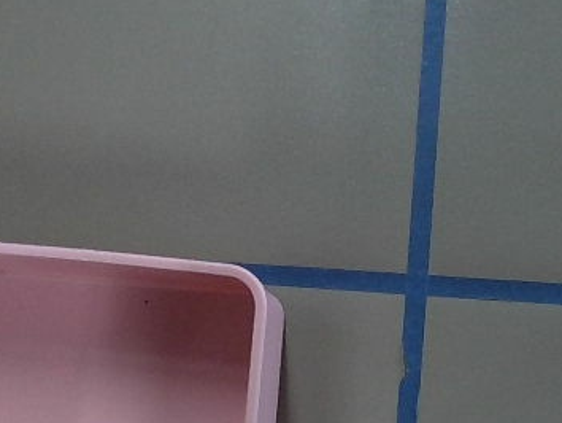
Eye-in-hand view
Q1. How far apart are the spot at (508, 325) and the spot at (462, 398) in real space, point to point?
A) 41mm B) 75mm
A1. A

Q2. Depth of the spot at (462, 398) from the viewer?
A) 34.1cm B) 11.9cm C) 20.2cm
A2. A

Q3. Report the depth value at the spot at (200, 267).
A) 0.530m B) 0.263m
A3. B

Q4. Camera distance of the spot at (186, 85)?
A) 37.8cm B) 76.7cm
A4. A

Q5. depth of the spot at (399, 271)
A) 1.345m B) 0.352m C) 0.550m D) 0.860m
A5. B

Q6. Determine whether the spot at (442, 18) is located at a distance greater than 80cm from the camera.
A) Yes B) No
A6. B

